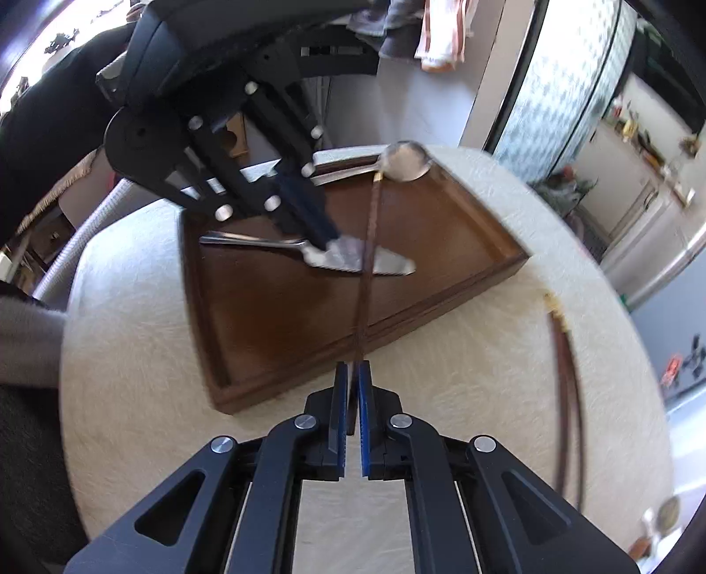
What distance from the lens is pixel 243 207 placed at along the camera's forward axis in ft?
0.41

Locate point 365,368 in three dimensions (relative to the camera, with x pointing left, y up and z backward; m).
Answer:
(-0.006, -0.030, -0.112)

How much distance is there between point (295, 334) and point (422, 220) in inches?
6.27

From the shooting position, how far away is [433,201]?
26.3cm

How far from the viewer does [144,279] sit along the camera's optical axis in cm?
19.5

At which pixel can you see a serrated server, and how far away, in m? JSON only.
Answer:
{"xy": [353, 261], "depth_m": 0.213}

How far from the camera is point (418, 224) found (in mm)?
245

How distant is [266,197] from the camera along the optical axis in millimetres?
132

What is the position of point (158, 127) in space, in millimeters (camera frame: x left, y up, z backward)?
(88, 77, -80)

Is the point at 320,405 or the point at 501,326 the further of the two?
the point at 501,326

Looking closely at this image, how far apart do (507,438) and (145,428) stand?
10.52 inches

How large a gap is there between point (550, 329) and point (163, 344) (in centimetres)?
34.1

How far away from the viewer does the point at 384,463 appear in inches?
2.59

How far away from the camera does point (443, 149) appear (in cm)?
35.4

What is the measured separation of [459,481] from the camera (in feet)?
0.20

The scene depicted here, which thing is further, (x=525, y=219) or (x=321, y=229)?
(x=525, y=219)

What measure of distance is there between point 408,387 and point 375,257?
4.13 inches

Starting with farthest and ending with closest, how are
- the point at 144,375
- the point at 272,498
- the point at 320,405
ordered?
the point at 144,375, the point at 320,405, the point at 272,498
